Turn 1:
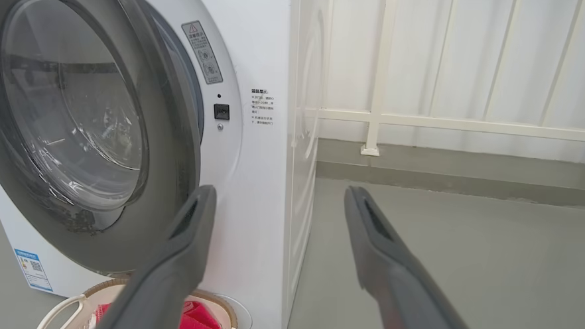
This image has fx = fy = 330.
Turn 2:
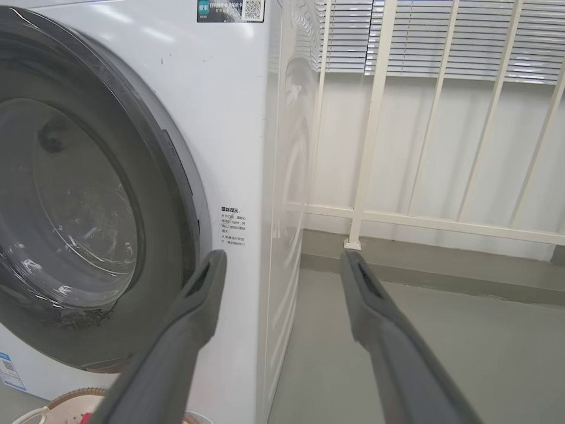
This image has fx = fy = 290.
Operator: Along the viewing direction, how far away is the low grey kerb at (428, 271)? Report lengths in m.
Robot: About 1.11 metres.
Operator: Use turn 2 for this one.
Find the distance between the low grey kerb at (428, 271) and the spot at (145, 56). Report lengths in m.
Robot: approx 1.14 metres
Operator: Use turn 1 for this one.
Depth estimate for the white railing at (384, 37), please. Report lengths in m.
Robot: Looks like 1.08 metres.
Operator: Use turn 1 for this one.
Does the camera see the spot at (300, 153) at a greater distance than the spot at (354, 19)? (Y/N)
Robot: N
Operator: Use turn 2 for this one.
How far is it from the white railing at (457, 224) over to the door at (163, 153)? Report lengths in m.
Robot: Somewhere around 1.16 metres.
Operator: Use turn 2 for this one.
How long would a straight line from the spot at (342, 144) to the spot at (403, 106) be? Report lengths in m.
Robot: approx 0.26 metres
